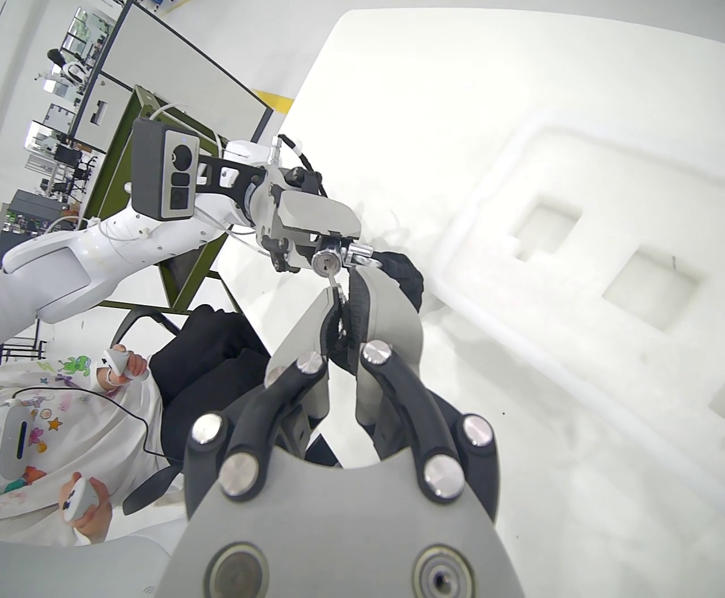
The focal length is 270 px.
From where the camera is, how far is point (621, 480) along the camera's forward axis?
195mm

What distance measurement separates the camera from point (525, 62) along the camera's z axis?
0.28 m

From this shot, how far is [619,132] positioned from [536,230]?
4.05 inches

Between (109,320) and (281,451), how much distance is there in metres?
4.35

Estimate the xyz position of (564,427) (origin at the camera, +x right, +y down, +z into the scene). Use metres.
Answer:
(0.193, 0.124, 0.226)

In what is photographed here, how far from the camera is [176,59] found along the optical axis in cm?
141.6

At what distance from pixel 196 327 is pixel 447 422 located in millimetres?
881

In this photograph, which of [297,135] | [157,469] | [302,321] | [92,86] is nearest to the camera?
[302,321]

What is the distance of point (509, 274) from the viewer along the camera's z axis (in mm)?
239

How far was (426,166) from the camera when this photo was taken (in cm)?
34.3

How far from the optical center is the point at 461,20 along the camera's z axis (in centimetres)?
33.7

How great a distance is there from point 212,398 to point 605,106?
903mm

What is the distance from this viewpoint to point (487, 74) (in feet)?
1.01

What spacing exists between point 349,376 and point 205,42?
438.8 centimetres

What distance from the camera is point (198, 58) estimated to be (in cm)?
148.1

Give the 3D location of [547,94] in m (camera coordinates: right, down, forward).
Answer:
(0.212, -0.208, 0.265)

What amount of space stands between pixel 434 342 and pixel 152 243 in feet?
1.23

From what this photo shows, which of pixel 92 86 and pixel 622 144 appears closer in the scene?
pixel 622 144

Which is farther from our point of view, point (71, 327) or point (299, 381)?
point (71, 327)

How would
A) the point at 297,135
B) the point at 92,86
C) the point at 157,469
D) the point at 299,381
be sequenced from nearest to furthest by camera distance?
1. the point at 299,381
2. the point at 297,135
3. the point at 157,469
4. the point at 92,86

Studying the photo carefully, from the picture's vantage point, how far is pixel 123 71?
1283 mm

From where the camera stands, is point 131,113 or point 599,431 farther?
point 131,113

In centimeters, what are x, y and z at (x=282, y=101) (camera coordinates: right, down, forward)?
(-47.2, -130.3, 183.2)
